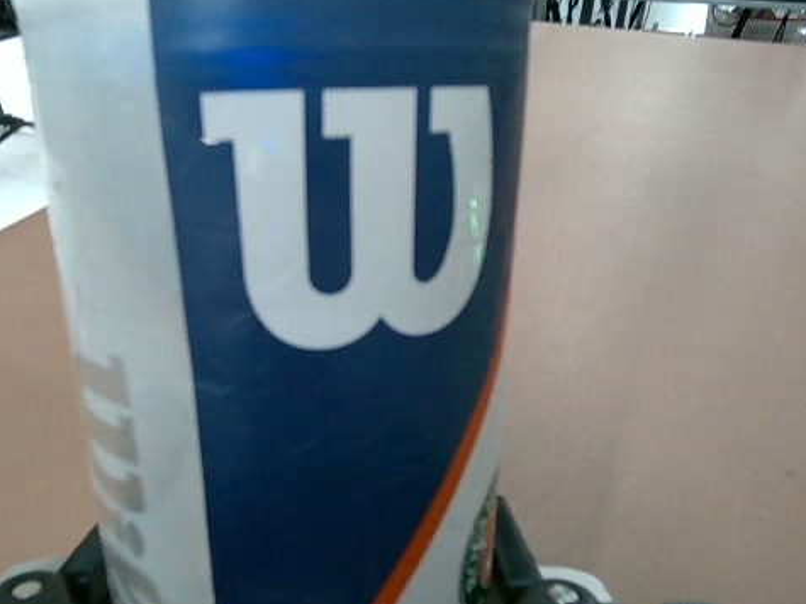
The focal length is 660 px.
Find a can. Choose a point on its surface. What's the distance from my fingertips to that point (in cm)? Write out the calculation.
Where the fingertips would meet: at (315, 546), depth ≈ 16.4 cm
Can: at (277, 68), depth ≈ 6.7 cm
Forward = object depth - fingertip depth = 6.7 - 16.4 = -9.7 cm
Right of the fingertips ≈ 0.2 cm
Down from the fingertips ≈ -8.6 cm
Distance = sqrt(forward^2 + right^2 + down^2) = sqrt((-9.7)^2 + 0.2^2 + (-8.6)^2) = 13.0 cm
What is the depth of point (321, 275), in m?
0.075
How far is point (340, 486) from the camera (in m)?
0.085
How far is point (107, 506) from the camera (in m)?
0.094
